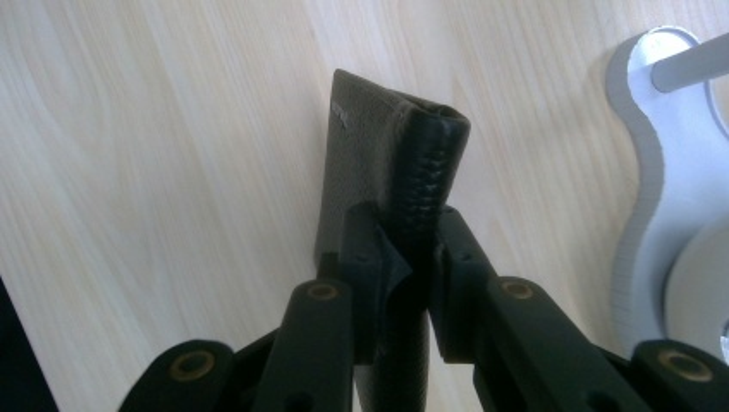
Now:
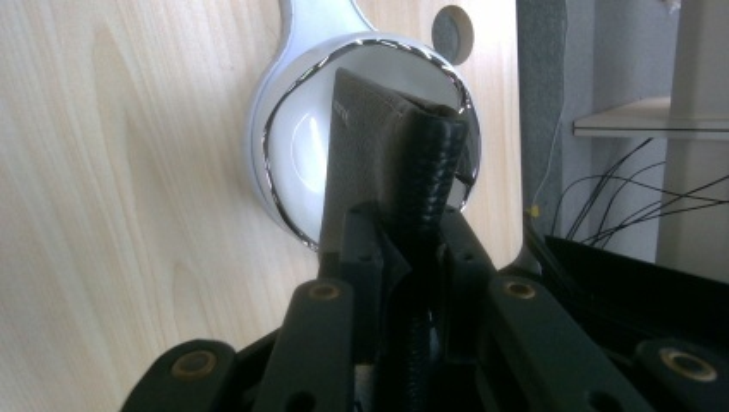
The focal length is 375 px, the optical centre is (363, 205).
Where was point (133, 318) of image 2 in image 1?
out of view
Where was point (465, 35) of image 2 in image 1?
out of view
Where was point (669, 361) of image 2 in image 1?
on the gripper
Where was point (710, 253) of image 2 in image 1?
out of view
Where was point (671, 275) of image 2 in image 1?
out of view
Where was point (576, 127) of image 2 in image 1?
out of view
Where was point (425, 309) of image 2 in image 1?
on the gripper
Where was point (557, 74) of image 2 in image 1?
out of view
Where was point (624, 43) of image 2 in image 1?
out of view
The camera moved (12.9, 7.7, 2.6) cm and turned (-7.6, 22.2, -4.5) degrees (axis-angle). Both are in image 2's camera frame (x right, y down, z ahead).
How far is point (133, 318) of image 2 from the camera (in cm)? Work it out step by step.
In image 1: out of view, so can't triangulate
Estimated depth ≈ 24.3 cm
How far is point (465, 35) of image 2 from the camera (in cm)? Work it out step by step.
In image 1: out of view, so can't triangulate
Estimated depth ≈ 33.6 cm
